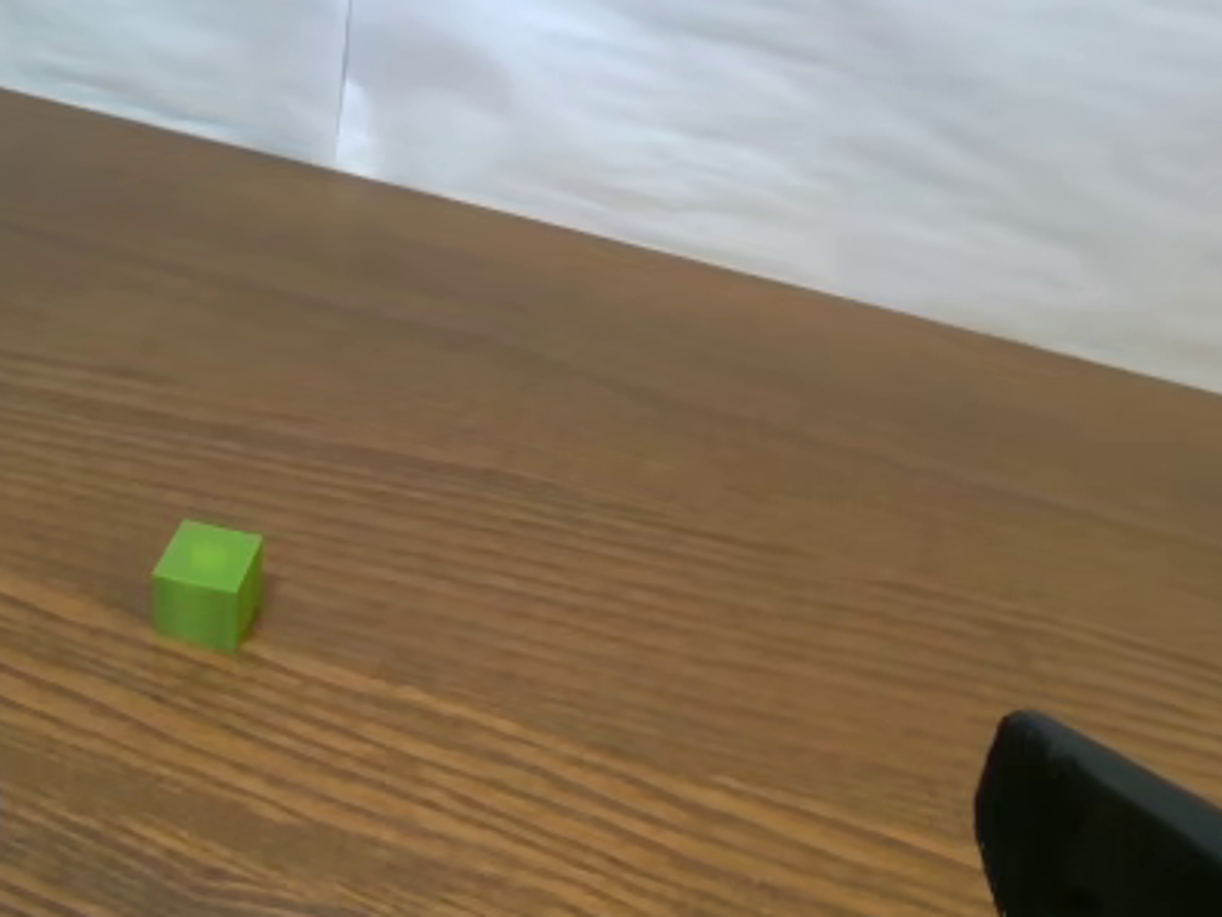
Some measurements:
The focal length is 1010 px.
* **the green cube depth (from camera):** 0.315m
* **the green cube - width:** 0.032m
